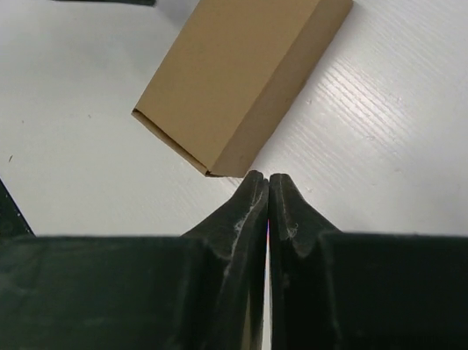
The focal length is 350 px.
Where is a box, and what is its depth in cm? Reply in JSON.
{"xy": [252, 42], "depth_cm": 25.8}
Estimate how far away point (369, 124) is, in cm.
27.6
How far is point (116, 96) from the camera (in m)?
0.362
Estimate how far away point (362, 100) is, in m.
0.279
